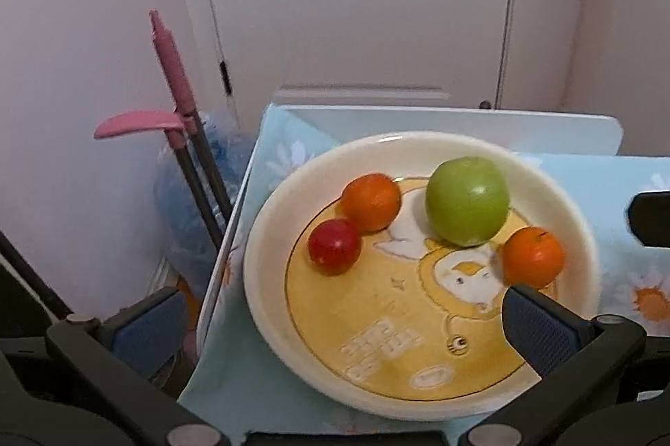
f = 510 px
Query: What's the grasp width for the green apple?
Result: Just about 5.1 centimeters.
Query: The small orange seen at column 372, row 197: how wide?
Result: I'd say 3.5 centimeters.
Query: For this image, determine the depth of the green apple.
Result: Estimated at 28.9 centimeters.
Query: Estimate the true distance between the green apple seen at column 467, row 199 and the small orange seen at column 372, row 197.
Result: Roughly 5.7 centimeters.
